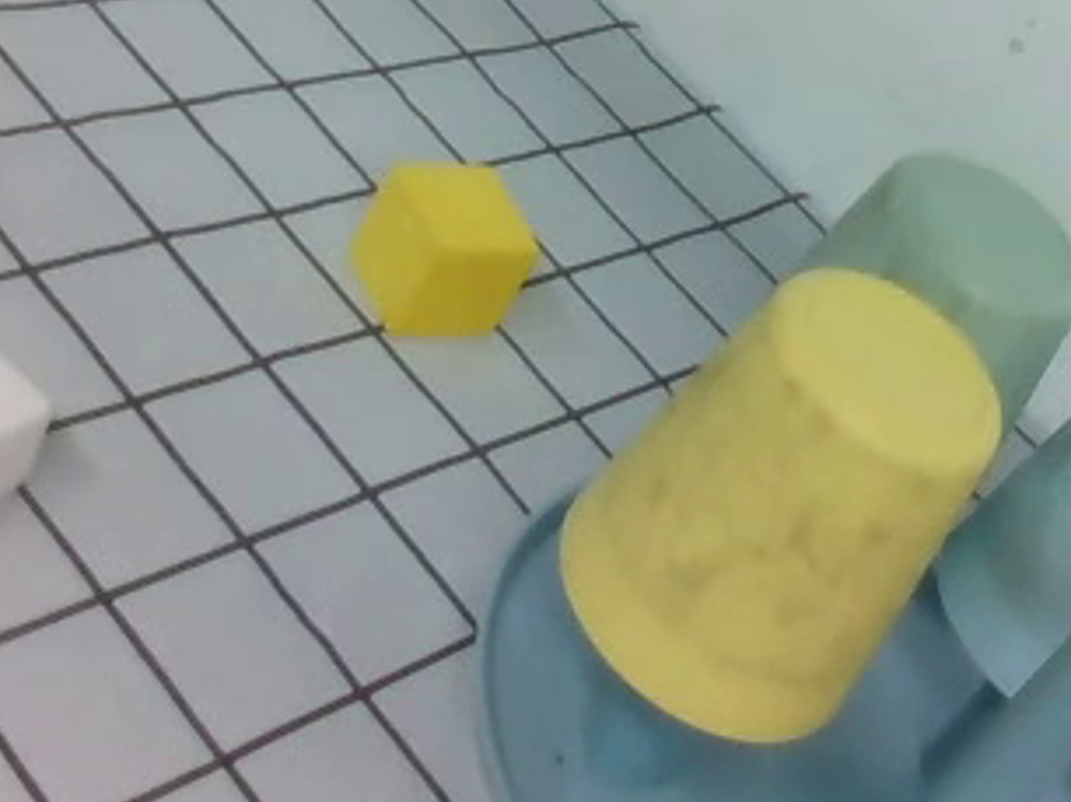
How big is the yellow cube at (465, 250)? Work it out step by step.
Actual span ~ 4.9 cm
Opposite edges: (351, 250), (537, 250)
Span in the image = 537 - 351 = 186 px
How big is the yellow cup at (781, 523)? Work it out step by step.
Actual span ~ 9.1 cm
Opposite edges: (634, 685), (958, 331)
Span in the image = sqrt((958 - 634)**2 + (685 - 331)**2) = 480 px
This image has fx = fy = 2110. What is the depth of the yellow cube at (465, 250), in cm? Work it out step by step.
Depth = focal length * actual span / span in the image = 2110 * 4.9 / 186 = 55.6 cm
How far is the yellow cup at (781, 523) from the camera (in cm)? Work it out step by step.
Depth = focal length * actual span / span in the image = 2110 * 9.1 / 480 = 40.0 cm
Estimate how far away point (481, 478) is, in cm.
51.1
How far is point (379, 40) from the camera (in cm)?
62.9
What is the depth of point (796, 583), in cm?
39.2
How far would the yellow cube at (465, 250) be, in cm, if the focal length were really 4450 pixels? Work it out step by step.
Depth = focal length * actual span / span in the image = 4450 * 4.9 / 186 = 117.2 cm
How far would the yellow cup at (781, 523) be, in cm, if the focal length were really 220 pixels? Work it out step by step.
Depth = focal length * actual span / span in the image = 220 * 9.1 / 480 = 4.2 cm
